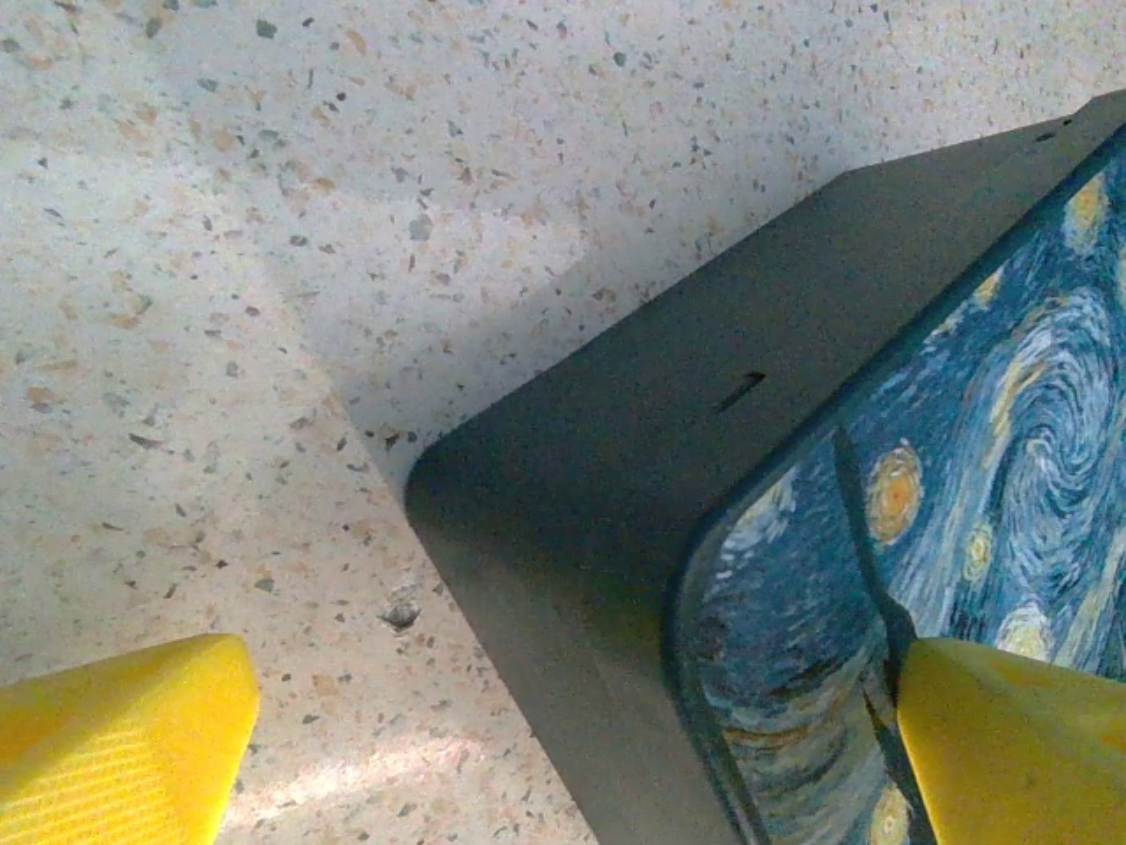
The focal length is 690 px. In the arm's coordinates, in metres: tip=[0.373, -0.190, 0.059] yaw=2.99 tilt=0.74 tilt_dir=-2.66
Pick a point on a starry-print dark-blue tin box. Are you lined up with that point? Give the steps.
Starry-print dark-blue tin box: pixel (630, 527)
Where the gripper would land if lowered straight down: (572, 673)
Offset right in the image: about -0.005 m (measured in the arm's xy plane; from this camera angle, the point appears right of the landing spot)
Offset up in the image: about 0.024 m
Image right, in the arm's axes = (cos(yaw), sin(yaw)) = (cos(2.99), sin(2.99)) = (-0.989, 0.151)
Image up, in the arm's axes = (-sin(yaw), cos(yaw)) = (-0.151, -0.989)
Move = offset right * image right + offset up * image up = -0.005 * (-0.989, 0.151) + 0.024 * (-0.151, -0.989) = (0.001, -0.024) m
Goal = tip + move = (0.373, -0.190) + (0.001, -0.024) = (0.374, -0.214) m
Distance to move = sqrt(0.001^2 + (-0.024)^2) = 0.024 m
Lined up (within 0.02 m)? 0.024 >= 0.02, so no
